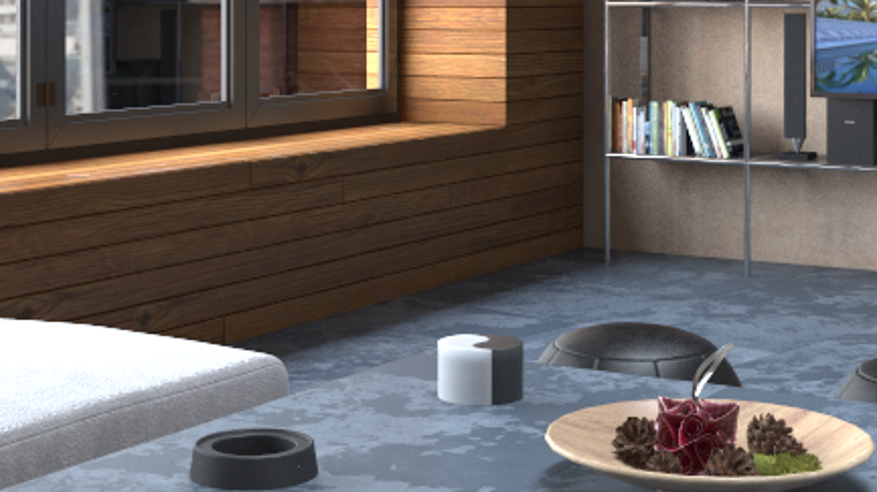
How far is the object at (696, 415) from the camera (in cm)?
218.0
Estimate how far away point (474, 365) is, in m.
2.630
